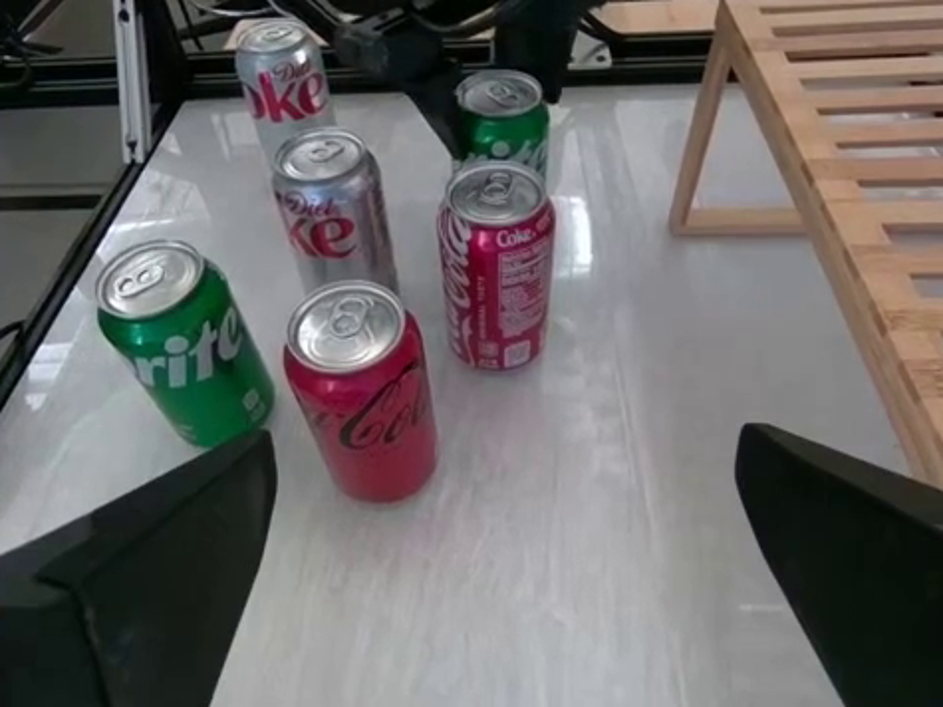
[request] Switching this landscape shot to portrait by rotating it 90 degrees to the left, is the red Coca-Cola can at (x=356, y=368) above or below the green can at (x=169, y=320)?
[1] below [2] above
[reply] [2] above
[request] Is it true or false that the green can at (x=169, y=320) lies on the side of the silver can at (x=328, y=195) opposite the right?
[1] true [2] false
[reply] [1] true
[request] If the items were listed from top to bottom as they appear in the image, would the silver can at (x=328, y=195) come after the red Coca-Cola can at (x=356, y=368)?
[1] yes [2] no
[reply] [2] no
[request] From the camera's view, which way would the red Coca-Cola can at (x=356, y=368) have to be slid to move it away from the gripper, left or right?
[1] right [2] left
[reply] [2] left
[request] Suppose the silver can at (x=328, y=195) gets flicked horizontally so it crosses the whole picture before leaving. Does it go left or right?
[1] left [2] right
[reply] [2] right
